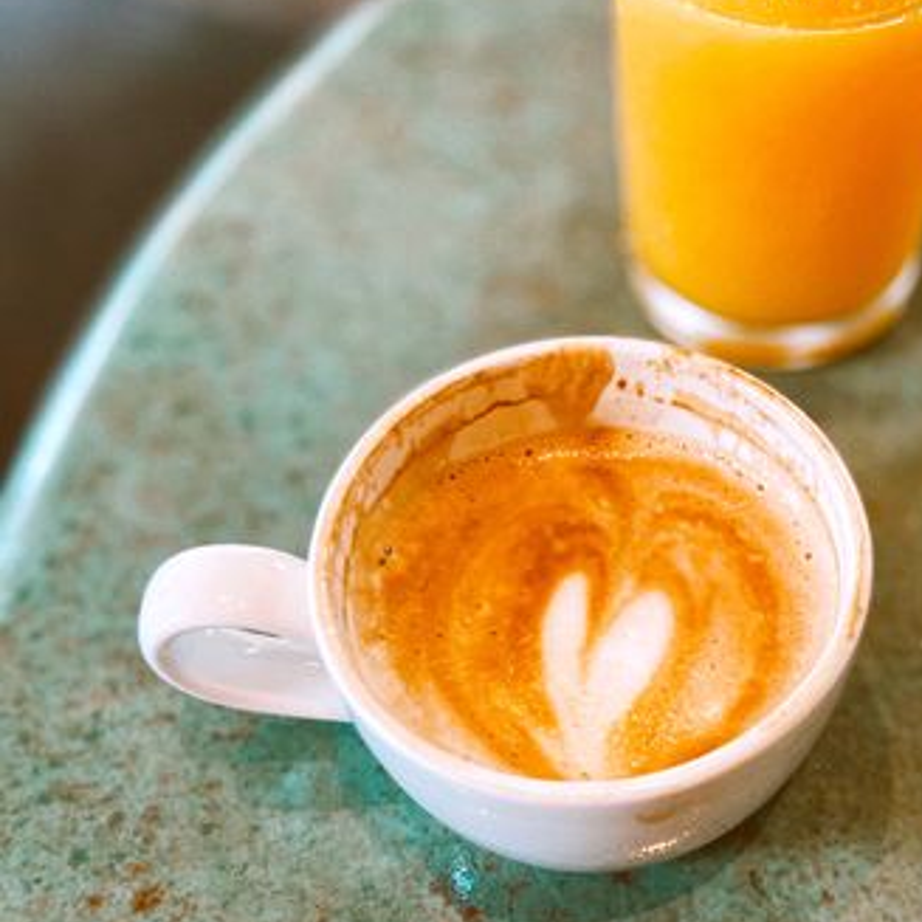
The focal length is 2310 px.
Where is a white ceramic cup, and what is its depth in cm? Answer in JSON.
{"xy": [506, 813], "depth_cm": 38.3}
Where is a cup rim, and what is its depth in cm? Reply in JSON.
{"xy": [607, 788], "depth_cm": 37.8}
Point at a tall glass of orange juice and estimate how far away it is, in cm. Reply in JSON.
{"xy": [796, 40], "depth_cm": 45.2}
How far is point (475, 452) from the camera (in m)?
0.445
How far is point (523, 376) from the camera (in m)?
0.438
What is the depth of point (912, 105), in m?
0.474
